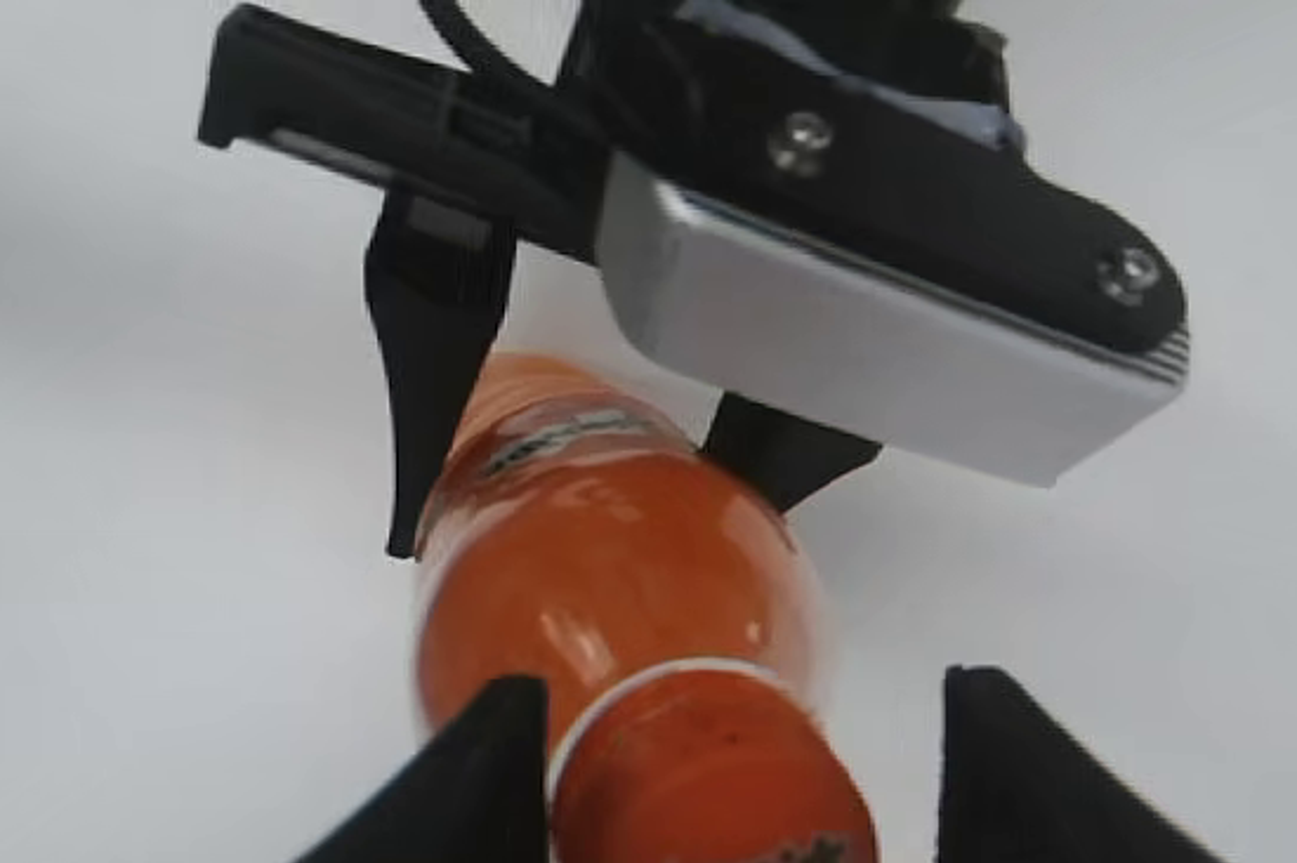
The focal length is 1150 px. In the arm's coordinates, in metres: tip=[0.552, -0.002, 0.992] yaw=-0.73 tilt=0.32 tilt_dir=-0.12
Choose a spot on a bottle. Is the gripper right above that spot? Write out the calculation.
Bottle: at (595, 560)
Where the gripper would land: (748, 764)
Offset right in the picture ≈ -0.010 m
Offset up in the picture ≈ 0.014 m
Picture right, in the arm's axes = (cos(yaw), sin(yaw)) = (cos(-0.73), sin(-0.73)) = (0.745, -0.667)
Picture up, in the arm's axes = (-sin(yaw), cos(yaw)) = (0.667, 0.745)
Move = offset right × picture right + offset up × picture up = -0.010 × (0.745, -0.667) + 0.014 × (0.667, 0.745) = (0.002, 0.017) m
New position = tip + move = (0.552, -0.002) + (0.002, 0.017) = (0.554, 0.015) m
Distance to move = √(0.002² + 0.017²) = 0.017 m
Lined up (within 0.02 m)? 0.017 < 0.02, so yes
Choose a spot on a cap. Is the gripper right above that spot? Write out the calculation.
Cap: at (715, 835)
Where the gripper would land: (748, 764)
Offset right in the picture ≈ -0.008 m
Offset up in the picture ≈ 0.001 m
Picture right, in the arm's axes = (cos(yaw), sin(yaw)) = (cos(-0.73), sin(-0.73)) = (0.745, -0.667)
Picture up, in the arm's axes = (-sin(yaw), cos(yaw)) = (0.667, 0.745)
Move = offset right × picture right + offset up × picture up = -0.008 × (0.745, -0.667) + 0.001 × (0.667, 0.745) = (-0.005, 0.006) m
New position = tip + move = (0.552, -0.002) + (-0.005, 0.006) = (0.547, 0.004) m
Distance to move = √((-0.005)² + 0.006²) = 0.008 m
Lined up (within 0.02 m)? 0.008 < 0.02, so yes
